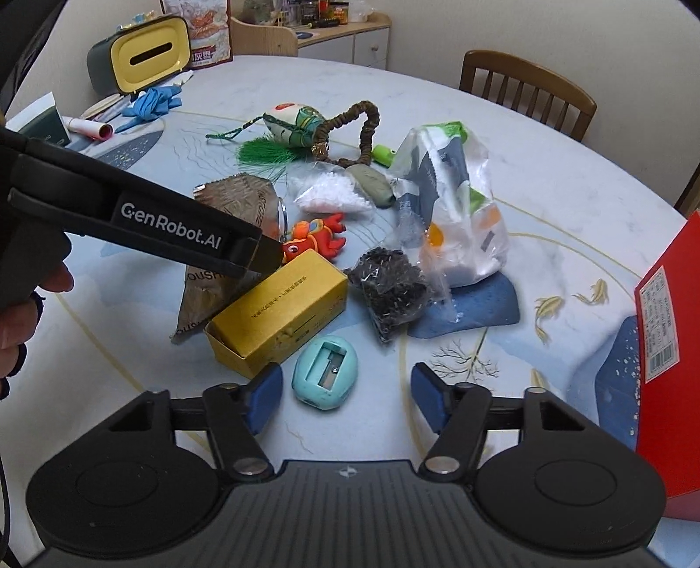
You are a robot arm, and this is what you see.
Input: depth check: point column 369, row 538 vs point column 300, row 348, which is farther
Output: Point column 300, row 348, it's more distant.
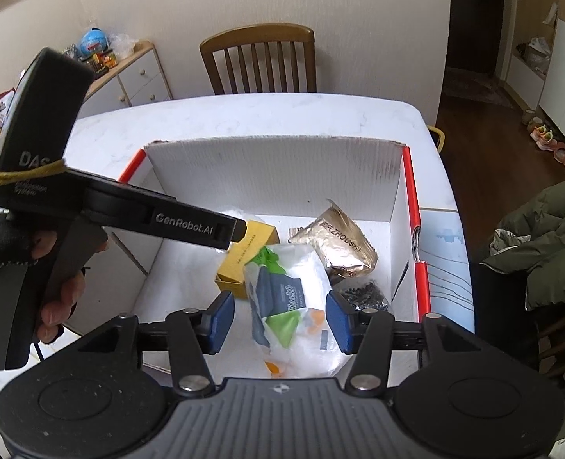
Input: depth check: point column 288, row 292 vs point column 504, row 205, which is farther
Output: Point column 504, row 205, it's more distant.
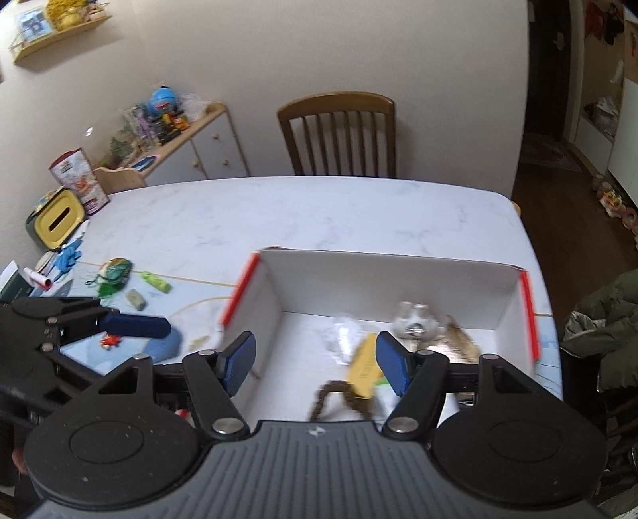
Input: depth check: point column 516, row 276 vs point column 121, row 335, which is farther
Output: Point column 516, row 276, it's more distant.
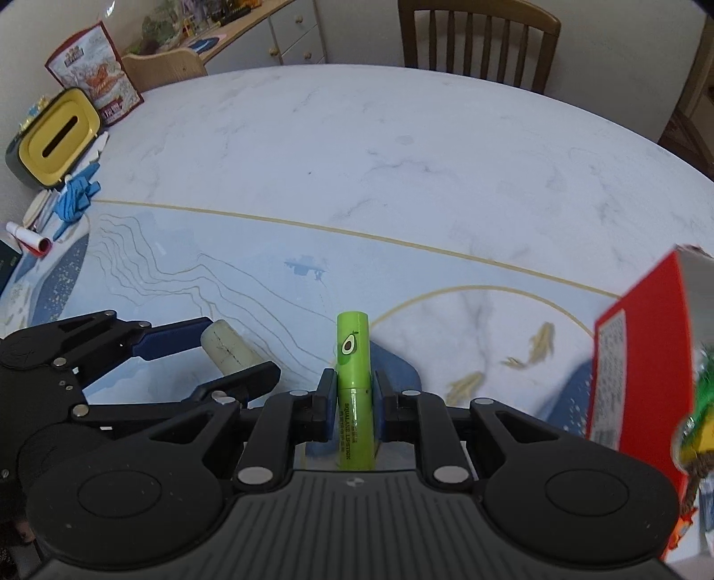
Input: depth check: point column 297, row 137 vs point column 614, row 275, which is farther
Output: Point column 297, row 137, it's more distant.
